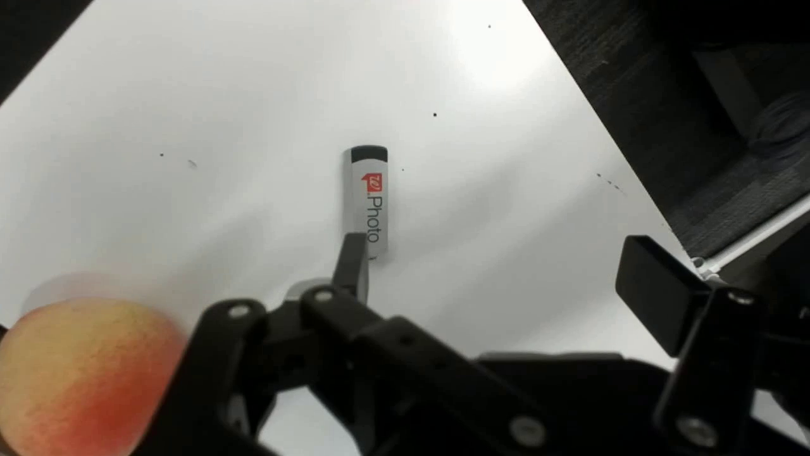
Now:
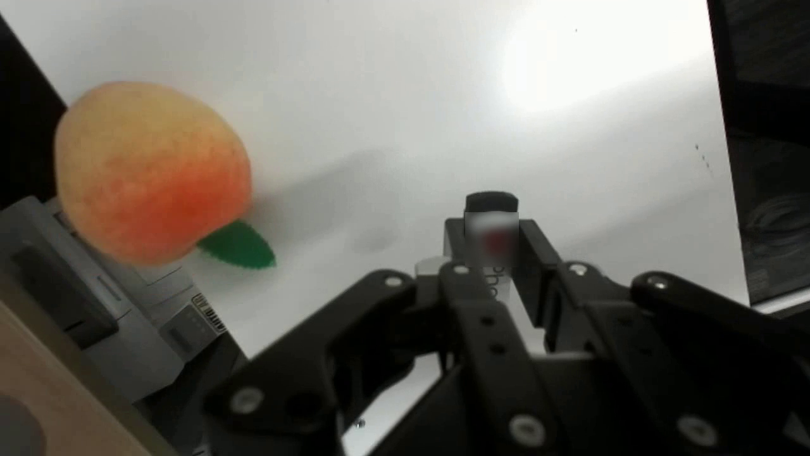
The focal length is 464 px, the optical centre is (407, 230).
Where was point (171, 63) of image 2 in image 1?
[79, 268]
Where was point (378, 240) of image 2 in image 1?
hidden
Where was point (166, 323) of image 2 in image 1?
hidden
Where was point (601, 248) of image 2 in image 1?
[543, 293]
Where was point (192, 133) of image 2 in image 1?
[99, 353]
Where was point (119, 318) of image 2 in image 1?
hidden
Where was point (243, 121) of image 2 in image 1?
[162, 294]
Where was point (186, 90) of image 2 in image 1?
[102, 286]
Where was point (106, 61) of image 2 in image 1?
[23, 285]
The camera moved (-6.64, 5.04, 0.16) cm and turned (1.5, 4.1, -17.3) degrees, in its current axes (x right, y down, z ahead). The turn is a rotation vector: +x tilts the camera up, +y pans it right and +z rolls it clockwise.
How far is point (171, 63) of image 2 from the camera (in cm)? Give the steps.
In image 1: (79, 268)
Lens distortion: small
Corrected for the turn = (79, 268) rotated by (-1.5, -4.1, 17.3) degrees = (29, 172)
Disparity in x = 29 - 171 = -142 px
Pixels from centre = 29 - 407 = -378 px
Depth = (focal length * move right - pixels from centre * move ahead) / disparity = (464 * (-6.64) - (-378) * 0.16) / (-142) = (-3080.96 - (-60.48)) / (-142) = -3020.48 / (-142) = 21.3 cm
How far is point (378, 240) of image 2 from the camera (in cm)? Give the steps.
In image 1: hidden, so can't triangulate
Depth by eye ~ 25.3 cm
